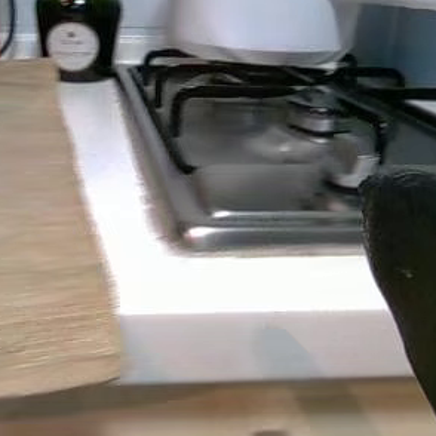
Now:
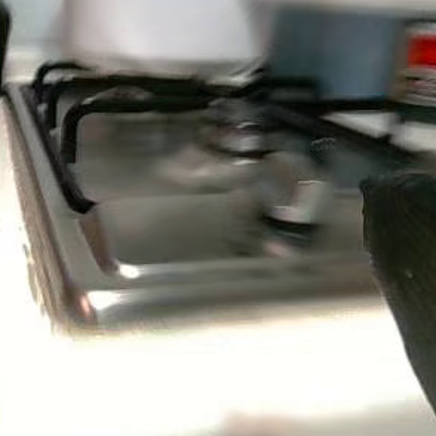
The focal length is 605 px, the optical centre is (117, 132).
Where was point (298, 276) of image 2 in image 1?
[351, 226]
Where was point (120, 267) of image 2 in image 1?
[217, 213]
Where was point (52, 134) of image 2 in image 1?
[159, 111]
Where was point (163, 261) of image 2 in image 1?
[249, 210]
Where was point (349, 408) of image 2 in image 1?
[376, 314]
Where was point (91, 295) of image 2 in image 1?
[195, 230]
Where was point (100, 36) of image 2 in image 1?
[200, 29]
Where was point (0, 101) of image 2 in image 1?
[112, 82]
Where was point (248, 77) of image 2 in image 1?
[334, 66]
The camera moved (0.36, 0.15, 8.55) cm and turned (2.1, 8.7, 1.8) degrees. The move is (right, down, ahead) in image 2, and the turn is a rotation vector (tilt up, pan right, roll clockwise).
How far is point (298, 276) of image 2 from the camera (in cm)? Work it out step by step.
Match in image 1: (351, 226)
Lens distortion: small
Corrected for the turn = (351, 226) rotated by (-2.1, -8.7, -1.8) degrees = (255, 238)
Parallax in x = 255 - 298 = -43 px
Pixels from centre = 255 - 117 = 138 px
Depth = (focal length * move right - pixels from centre * move ahead) / parallax = (605 * 0.36 - 138 * 8.55) / (-43) = (217.8 - 1179.9) / (-43) = -962.1 / (-43) = 22.4 cm
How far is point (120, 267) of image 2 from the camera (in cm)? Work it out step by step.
Match in image 1: (217, 213)
Lens distortion: small
Corrected for the turn = (217, 213) rotated by (-2.1, -8.7, -1.8) degrees = (127, 233)
Parallax in y = 233 - 267 = -34 px
Pixels from centre = 233 - 132 = 101 px
Depth = (focal length * move down - pixels from centre * move ahead) / parallax = (605 * 0.15 - 101 * 8.55) / (-34) = (90.75 - 863.55) / (-34) = -772.8 / (-34) = 22.7 cm
